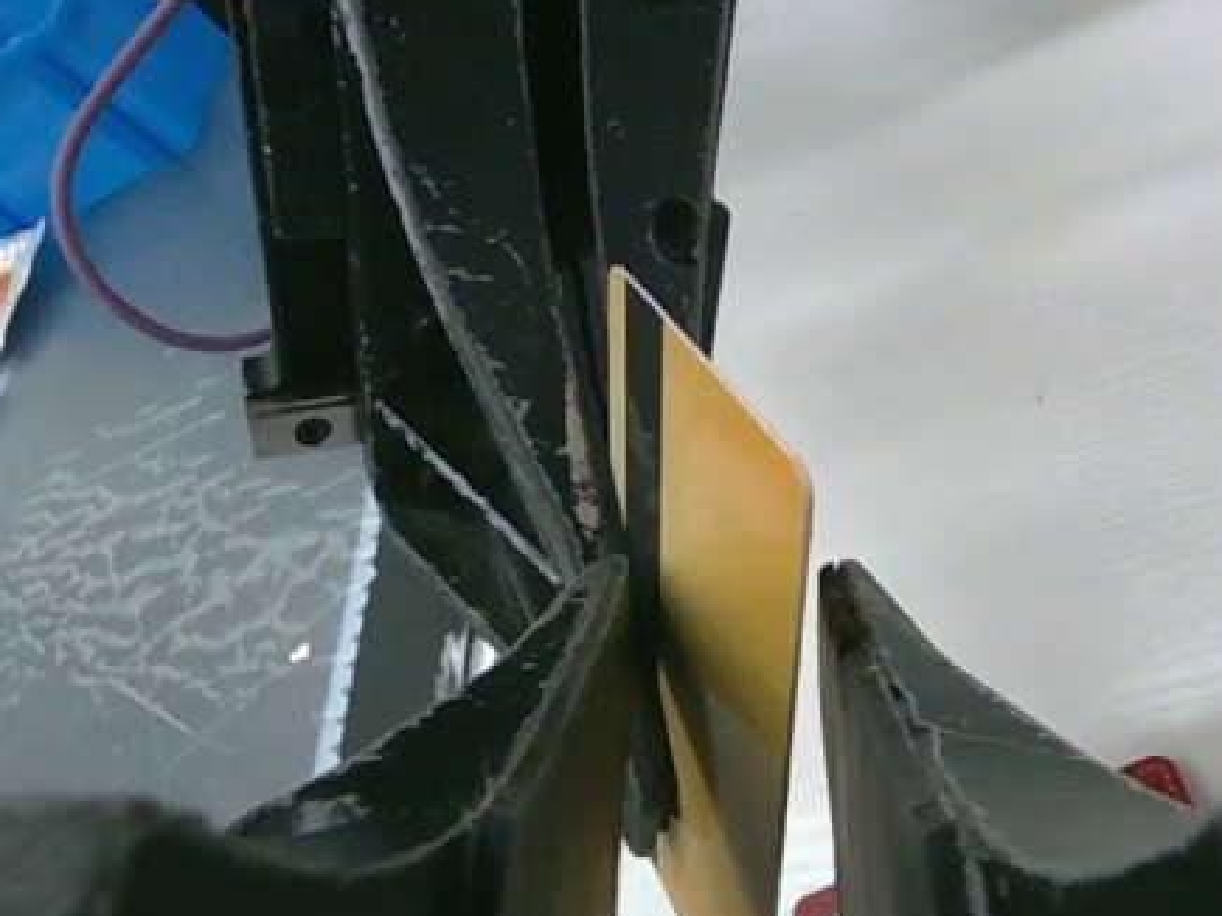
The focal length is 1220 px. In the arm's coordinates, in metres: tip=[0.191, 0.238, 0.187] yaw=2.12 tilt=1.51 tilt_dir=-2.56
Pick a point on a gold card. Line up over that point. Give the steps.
Gold card: pixel (720, 512)
Going straight down, the gripper lands at: (722, 581)
Offset right in the picture ≈ 0.011 m
Offset up in the picture ≈ -0.005 m (measured parallel to the ground, though from here the point appears above the landing spot)
Picture right, in the arm's axes = (cos(yaw), sin(yaw)) = (cos(2.12), sin(2.12)) = (-0.522, 0.853)
Picture up, in the arm's axes = (-sin(yaw), cos(yaw)) = (-0.853, -0.522)
Move = offset right · picture right + offset up · picture up = 0.011 · (-0.522, 0.853) + (-0.005) · (-0.853, -0.522) = (-0.001, 0.012) m
New position = tip + move = (0.191, 0.238) + (-0.001, 0.012) = (0.190, 0.250) m
Distance to move = √((-0.001)² + 0.012²) = 0.012 m
Already lined up (within 0.02 m)? 0.012 < 0.02, so yes
